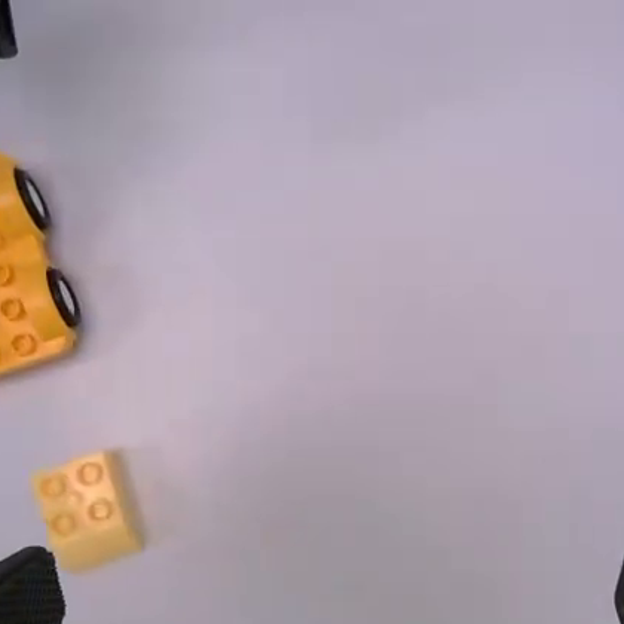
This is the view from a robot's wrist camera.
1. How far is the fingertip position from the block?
About 18.1 centimeters.
